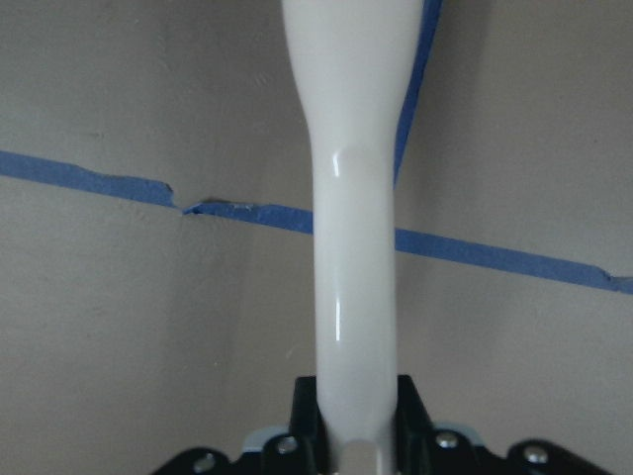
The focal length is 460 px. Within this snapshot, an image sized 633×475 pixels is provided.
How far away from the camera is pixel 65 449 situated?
22.8 centimetres

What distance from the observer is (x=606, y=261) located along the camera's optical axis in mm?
198

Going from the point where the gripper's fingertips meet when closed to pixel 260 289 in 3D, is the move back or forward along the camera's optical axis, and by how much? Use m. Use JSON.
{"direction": "forward", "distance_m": 0.040}

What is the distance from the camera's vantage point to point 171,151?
0.181 meters

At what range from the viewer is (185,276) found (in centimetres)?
19.8

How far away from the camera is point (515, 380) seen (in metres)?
0.217

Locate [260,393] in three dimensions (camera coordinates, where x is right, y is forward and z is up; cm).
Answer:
(-2.7, 21.8, -7.3)

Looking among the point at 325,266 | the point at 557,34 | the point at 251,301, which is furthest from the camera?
the point at 251,301

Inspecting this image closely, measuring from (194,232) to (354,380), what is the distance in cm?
9.9

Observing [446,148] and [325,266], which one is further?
[446,148]

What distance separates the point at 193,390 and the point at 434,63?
0.177 m

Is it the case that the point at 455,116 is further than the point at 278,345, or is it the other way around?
the point at 278,345

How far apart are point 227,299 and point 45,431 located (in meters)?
0.119

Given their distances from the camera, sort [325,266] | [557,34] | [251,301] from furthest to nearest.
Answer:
[251,301] > [557,34] > [325,266]

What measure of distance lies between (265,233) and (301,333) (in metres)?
0.050

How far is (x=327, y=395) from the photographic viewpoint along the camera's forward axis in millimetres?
129

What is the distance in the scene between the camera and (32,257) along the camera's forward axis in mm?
195

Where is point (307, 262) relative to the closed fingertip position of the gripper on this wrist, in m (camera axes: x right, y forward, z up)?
(-0.017, 0.036, 0.048)

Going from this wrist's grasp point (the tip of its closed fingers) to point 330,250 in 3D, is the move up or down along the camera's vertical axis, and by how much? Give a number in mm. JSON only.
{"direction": "up", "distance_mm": 55}

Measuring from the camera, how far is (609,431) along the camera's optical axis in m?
0.228

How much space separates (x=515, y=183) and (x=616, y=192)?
1.68 inches

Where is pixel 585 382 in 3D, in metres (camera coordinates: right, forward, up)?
(0.128, 0.218, -0.068)

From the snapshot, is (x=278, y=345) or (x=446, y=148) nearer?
(x=446, y=148)

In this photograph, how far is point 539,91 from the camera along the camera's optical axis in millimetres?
174

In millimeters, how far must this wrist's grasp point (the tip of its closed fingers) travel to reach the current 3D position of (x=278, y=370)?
62

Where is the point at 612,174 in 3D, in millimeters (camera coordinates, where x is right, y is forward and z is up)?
(120, 186, 26)

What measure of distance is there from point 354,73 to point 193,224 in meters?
0.100
